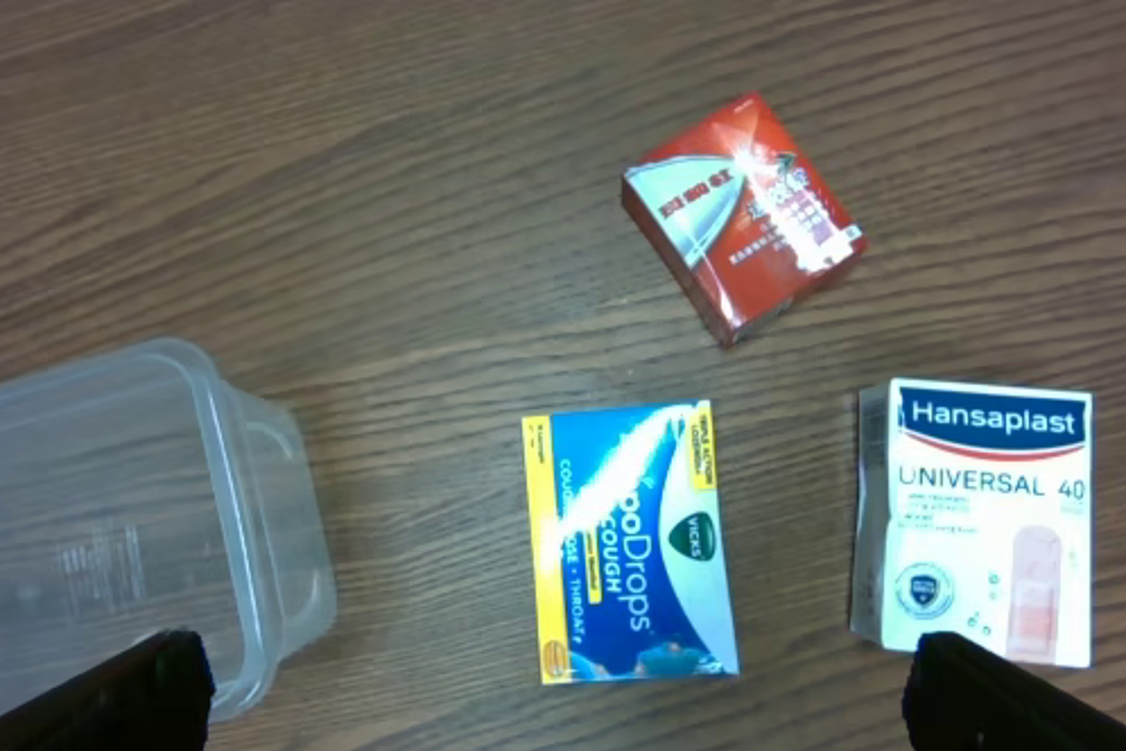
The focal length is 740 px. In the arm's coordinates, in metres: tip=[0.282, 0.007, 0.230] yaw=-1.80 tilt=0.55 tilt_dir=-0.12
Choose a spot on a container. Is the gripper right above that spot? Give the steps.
Container: at (73, 512)
Where the gripper would land: (582, 548)
Offset right in the picture ≈ -0.252 m
Offset up in the picture ≈ 0.011 m
Picture right, in the arm's axes = (cos(yaw), sin(yaw)) = (cos(-1.80), sin(-1.80)) = (-0.227, -0.974)
Picture up, in the arm's axes = (-sin(yaw), cos(yaw)) = (0.974, -0.227)
Move = offset right · picture right + offset up · picture up = -0.252 · (-0.227, -0.974) + 0.011 · (0.974, -0.227) = (0.068, 0.243) m
Goal = tip + move = (0.282, 0.007) + (0.068, 0.243) = (0.350, 0.250) m
Distance to move = √(0.068² + 0.243²) = 0.252 m
Lined up (within 0.02 m)? 0.252 ≥ 0.02, so no
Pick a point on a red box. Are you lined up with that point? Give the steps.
Red box: at (742, 218)
Where the gripper would land: (582, 548)
Offset right in the picture ≈ 0.068 m
Offset up in the picture ≈ 0.142 m
Picture right, in the arm's axes = (cos(yaw), sin(yaw)) = (cos(-1.80), sin(-1.80)) = (-0.227, -0.974)
Picture up, in the arm's axes = (-sin(yaw), cos(yaw)) = (0.974, -0.227)
Move = offset right · picture right + offset up · picture up = 0.068 · (-0.227, -0.974) + 0.142 · (0.974, -0.227) = (0.123, -0.098) m
Goal = tip + move = (0.282, 0.007) + (0.123, -0.098) = (0.405, -0.091) m
Distance to move = √(0.123² + (-0.098)²) = 0.157 m
Lined up (within 0.02 m)? 0.157 ≥ 0.02, so no
